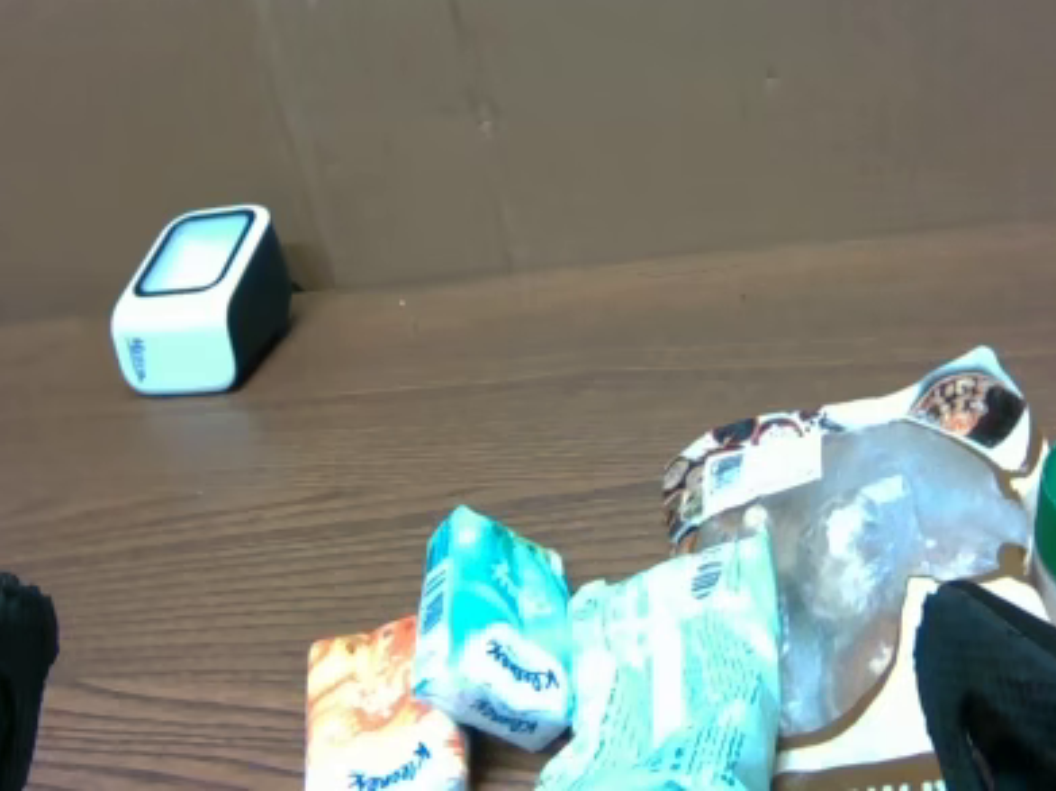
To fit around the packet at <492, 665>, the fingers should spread 5.1 centimetres.
